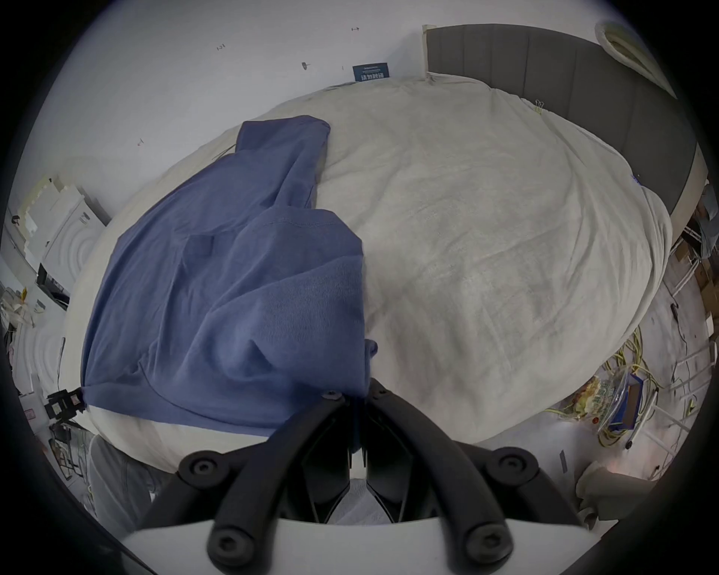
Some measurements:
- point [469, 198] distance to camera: 17.4 cm.
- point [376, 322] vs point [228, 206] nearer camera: Point [376, 322].
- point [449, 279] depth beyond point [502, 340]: 2.4 cm.
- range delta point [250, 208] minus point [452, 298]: 8.6 cm.
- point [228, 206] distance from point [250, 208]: 4.8 cm.
